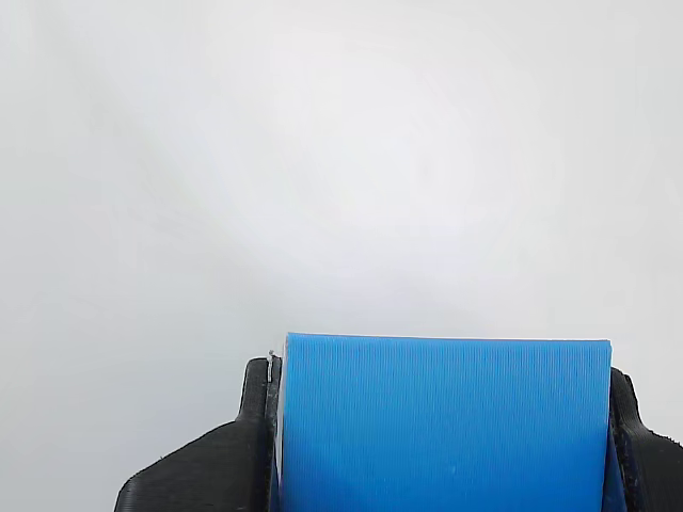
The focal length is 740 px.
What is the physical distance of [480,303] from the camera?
0.952 feet

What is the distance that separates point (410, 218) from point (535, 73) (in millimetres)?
91

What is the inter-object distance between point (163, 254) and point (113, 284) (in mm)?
25

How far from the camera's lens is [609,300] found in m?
0.290

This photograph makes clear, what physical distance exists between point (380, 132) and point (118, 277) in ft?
0.410

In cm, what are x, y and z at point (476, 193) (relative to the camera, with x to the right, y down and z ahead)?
(4.8, -2.7, 30.2)

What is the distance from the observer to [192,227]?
0.295 meters

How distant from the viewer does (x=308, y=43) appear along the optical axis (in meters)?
0.317

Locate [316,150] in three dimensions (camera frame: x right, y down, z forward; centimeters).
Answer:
(-1.9, -4.5, 30.4)

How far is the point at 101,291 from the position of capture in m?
0.287

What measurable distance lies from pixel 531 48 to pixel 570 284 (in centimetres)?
11.1

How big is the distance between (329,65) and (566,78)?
10.8cm

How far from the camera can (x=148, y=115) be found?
0.308 m

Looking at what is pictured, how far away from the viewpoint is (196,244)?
29.3 cm

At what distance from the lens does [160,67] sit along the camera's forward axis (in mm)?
313

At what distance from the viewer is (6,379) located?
0.908 feet

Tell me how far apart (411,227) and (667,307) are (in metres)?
0.116

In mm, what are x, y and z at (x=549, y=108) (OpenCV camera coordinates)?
(83, -67, 312)
